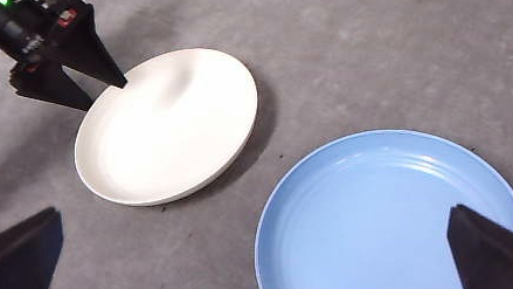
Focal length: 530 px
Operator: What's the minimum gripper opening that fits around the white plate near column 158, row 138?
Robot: I'd put it at 19.7 centimeters.
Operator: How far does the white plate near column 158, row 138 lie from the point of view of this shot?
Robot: It's roughly 55.3 centimeters from the lens.
